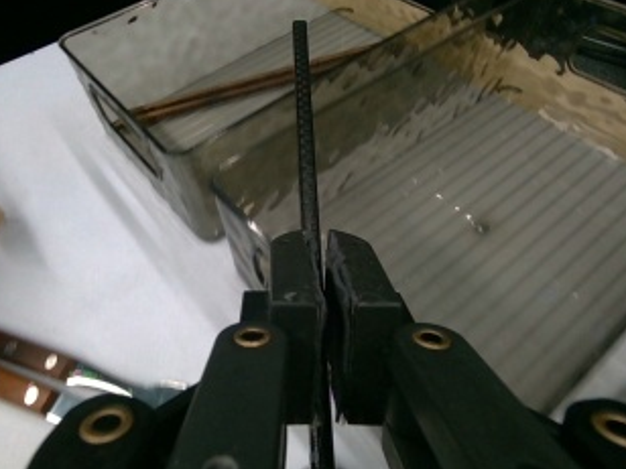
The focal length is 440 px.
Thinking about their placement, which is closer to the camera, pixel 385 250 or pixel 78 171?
pixel 385 250

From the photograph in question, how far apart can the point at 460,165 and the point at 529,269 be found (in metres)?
0.083

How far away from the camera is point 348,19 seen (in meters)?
0.412

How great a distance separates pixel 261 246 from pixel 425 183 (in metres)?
0.149

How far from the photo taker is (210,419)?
5.1cm

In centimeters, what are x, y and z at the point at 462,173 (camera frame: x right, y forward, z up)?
(9.6, 29.6, 4.0)

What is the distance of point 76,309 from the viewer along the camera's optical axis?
24.3cm

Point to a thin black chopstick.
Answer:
(305, 132)

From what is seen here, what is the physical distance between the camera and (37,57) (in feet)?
1.305

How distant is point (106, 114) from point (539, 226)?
0.284 m

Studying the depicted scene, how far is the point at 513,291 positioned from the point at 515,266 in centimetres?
1.6

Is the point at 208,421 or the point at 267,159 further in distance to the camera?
the point at 267,159

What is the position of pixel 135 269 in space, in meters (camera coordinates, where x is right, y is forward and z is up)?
(-0.107, 0.258, -0.021)

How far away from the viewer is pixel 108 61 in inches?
11.97

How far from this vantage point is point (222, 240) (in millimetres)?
269

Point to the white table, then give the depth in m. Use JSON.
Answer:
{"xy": [94, 254], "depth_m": 0.265}

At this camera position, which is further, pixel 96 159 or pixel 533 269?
pixel 96 159

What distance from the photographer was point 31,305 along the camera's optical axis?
245mm

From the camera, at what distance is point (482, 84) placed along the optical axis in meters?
0.326
